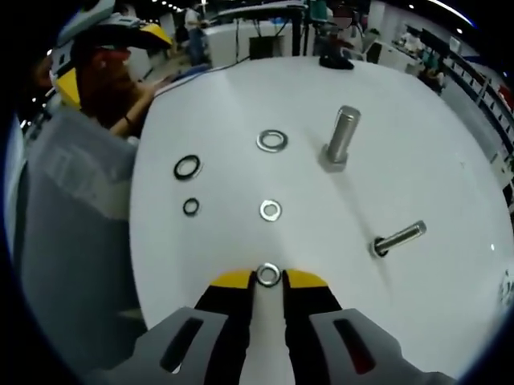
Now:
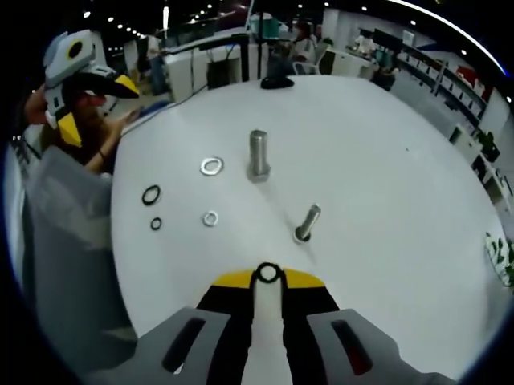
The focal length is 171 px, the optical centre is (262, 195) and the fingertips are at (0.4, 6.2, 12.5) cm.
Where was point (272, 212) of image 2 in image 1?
[348, 211]
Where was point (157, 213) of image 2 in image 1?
[193, 192]
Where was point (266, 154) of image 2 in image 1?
[351, 138]
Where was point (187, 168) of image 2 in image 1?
[238, 138]
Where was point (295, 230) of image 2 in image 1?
[375, 240]
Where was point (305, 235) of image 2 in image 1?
[385, 250]
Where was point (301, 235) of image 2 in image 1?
[380, 249]
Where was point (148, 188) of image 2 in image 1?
[183, 158]
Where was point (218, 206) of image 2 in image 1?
[281, 194]
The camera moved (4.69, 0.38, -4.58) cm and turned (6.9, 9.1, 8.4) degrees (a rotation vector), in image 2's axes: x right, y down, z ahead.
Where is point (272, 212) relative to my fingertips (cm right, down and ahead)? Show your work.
In image 1: (348, 211)
Lens distortion: too large to triangulate
Estimated depth ≈ 20.0 cm
Right of the camera = (x − centre x) × depth ÷ focal length = (272 − 262) × 20.0 ÷ 171 = 1.2 cm
Down from the camera = (y − centre y) × depth ÷ focal length = (212 − 195) × 20.0 ÷ 171 = 2.0 cm
Offset = (right, down, depth) − fingertips = (1.2, 2.0, 20.0) − (0.4, 6.2, 12.5) = (0.8, -4.2, 7.5) cm
Is that point where the fingertips would close? no
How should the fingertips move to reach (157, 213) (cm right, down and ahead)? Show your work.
In image 1: (193, 192)
Lens distortion: too large to triangulate
Estimated depth ≈ 19.5 cm
Right of the camera ≈ -14.1 cm
Down from the camera ≈ 2.4 cm
Offset = (right, down, depth) − fingertips = (-14.1, 2.4, 19.5) − (0.4, 6.2, 12.5) = (-14.5, -3.8, 7.0) cm
Is that point where the fingertips would close? no
